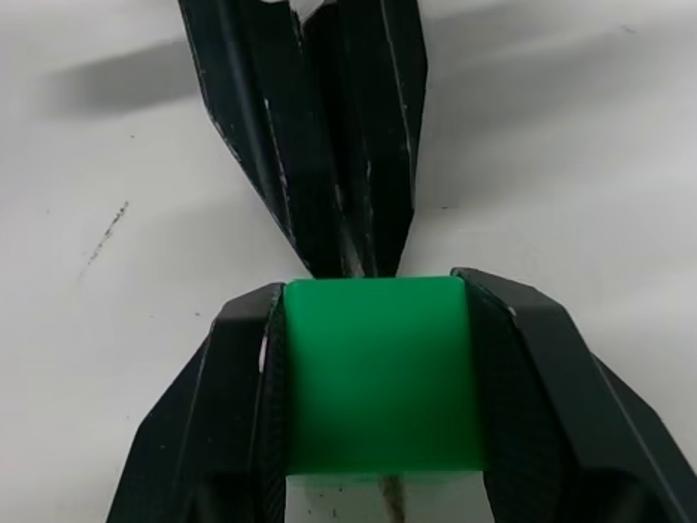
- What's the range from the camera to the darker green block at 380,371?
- about 8.3 cm
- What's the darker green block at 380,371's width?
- about 2.6 cm
